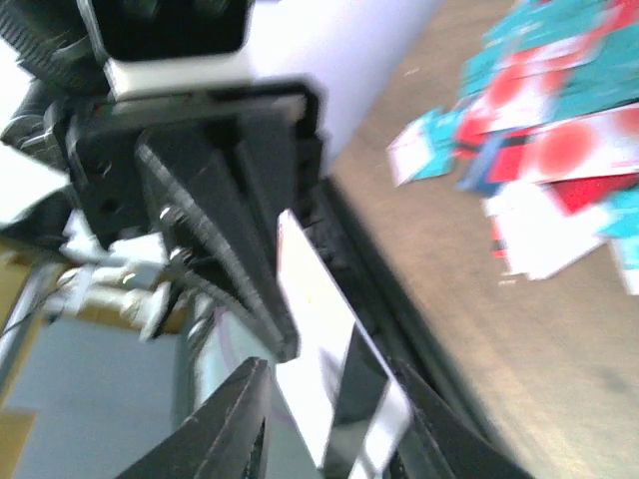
Along the viewing direction, how far away is the surface at (x=308, y=159)?
[A] 28.5 centimetres [B] 18.2 centimetres
-> B
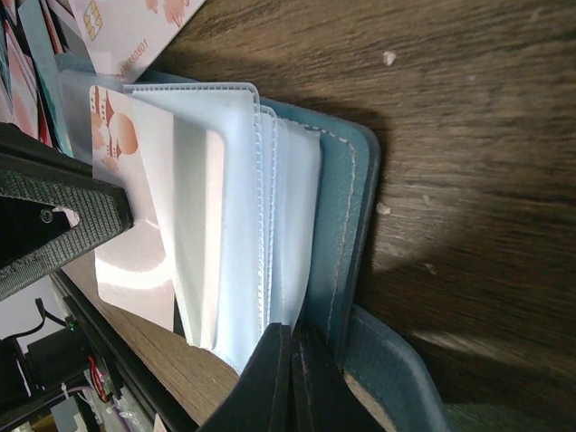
Along the viewing direction, how far away is the surface at (x=194, y=50)?
[A] 31.8 centimetres [B] 9.7 centimetres [C] 17.6 centimetres [D] 57.4 centimetres
-> B
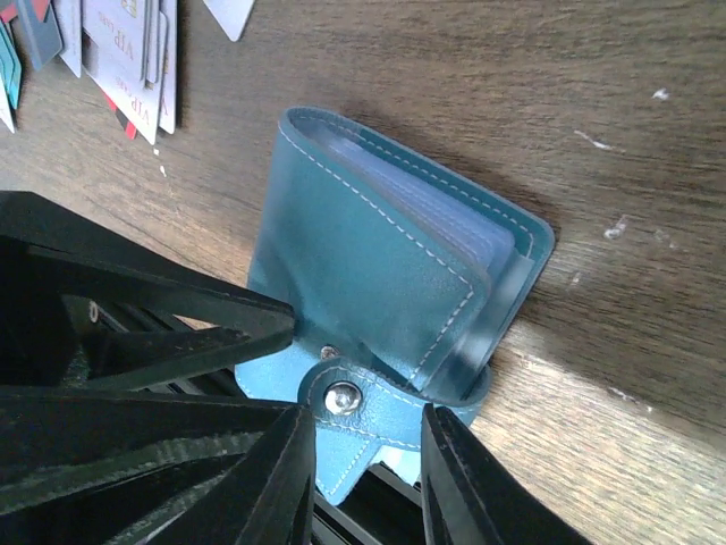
Along the viewing direction, how far away is the surface at (x=481, y=48)?
[A] 27.8 centimetres [B] 9.7 centimetres [C] 16.4 centimetres [D] 47.1 centimetres
-> B
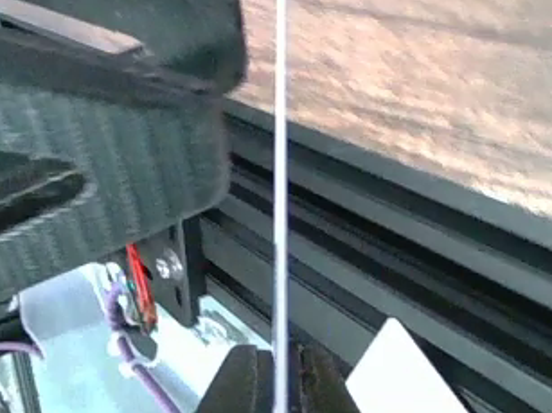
Along the viewing direction, how far away is the surface at (x=473, y=35)?
[A] 16.8 centimetres [B] 8.5 centimetres
-> A
